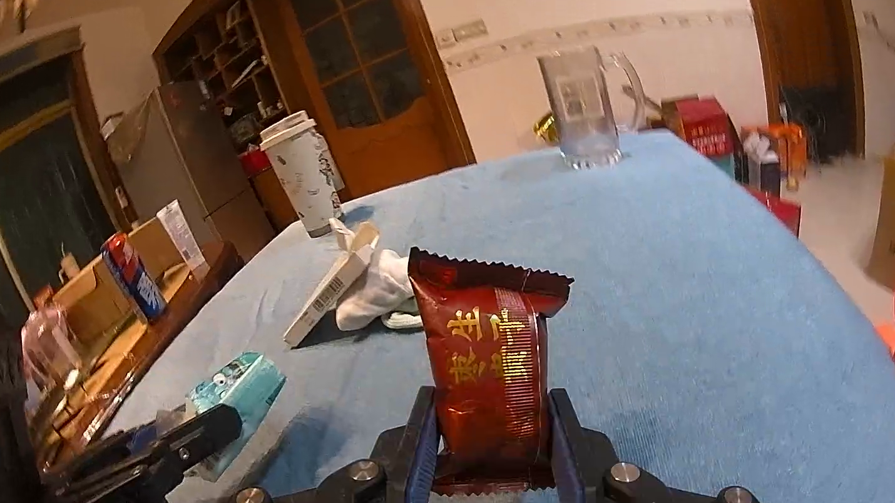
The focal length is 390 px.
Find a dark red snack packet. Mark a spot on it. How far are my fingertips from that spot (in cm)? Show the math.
Where the fingertips would meet: pixel (492, 404), depth ≈ 12.9 cm
Dark red snack packet: pixel (483, 313), depth ≈ 10.9 cm
Forward = object depth − fingertip depth = 10.9 − 12.9 = -2.0 cm
Right of the fingertips ≈ -0.3 cm
Down from the fingertips ≈ -3.2 cm
Straight-line distance = √(forward² + right² + down²) = √((-2.0)² + (-0.3)² + (-3.2)²) = 3.8 cm
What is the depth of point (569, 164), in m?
0.474
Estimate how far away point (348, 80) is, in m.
2.106
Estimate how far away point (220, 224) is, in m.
1.715
